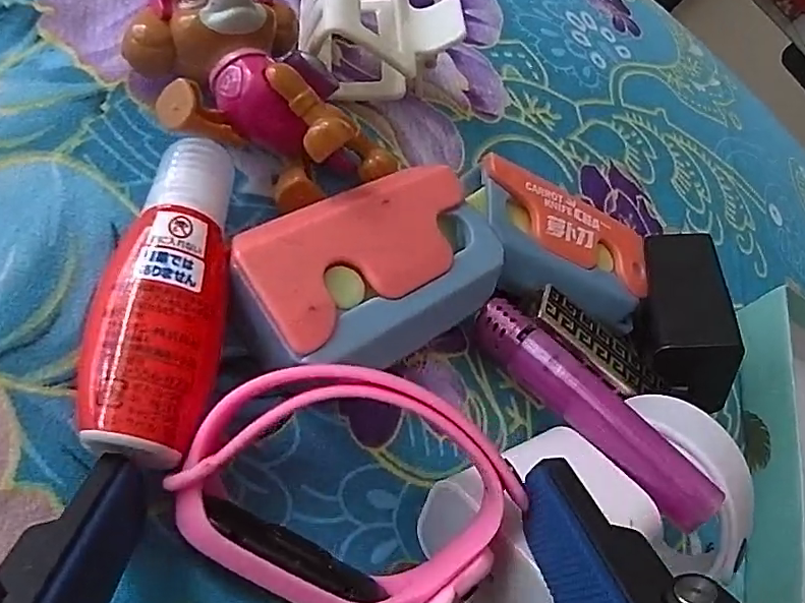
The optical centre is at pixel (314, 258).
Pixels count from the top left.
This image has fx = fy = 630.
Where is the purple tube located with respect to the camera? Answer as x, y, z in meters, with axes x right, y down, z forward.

(0.065, 0.029, 0.143)

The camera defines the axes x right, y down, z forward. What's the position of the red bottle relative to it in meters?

(-0.034, 0.005, 0.118)

